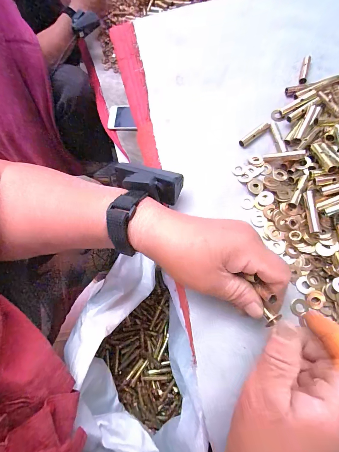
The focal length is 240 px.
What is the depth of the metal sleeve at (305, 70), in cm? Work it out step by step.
Edges: (307, 55), (301, 84)
Real span ≈ 4.0 cm
Span in pixels = √((307 − 301)² + (84 − 55)²) = 30 px
Distance from the camera = focal length × real span / span in pixels = 240 × 4.0 / 30 = 32.0 cm
